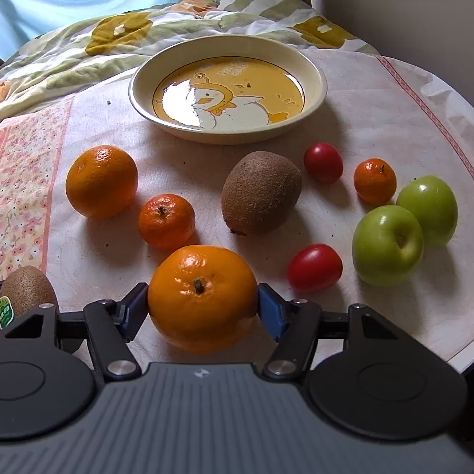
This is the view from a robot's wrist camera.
**Question:** I'm trying to tell which is farther from the camera, the small mandarin or the quilt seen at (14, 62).
**Answer:** quilt

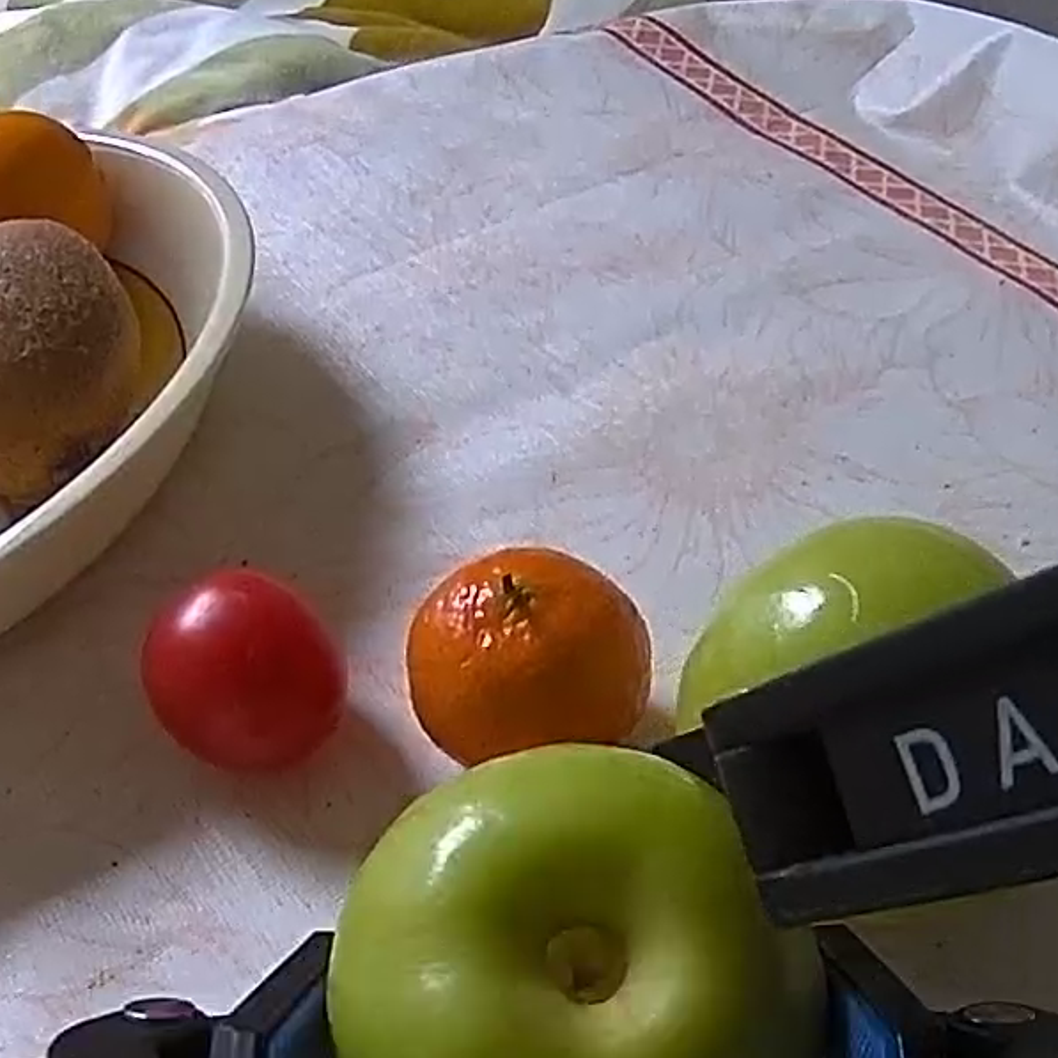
**Question:** I'm trying to tell which is farther from the camera, the red tomato or the green apple.
**Answer:** red tomato

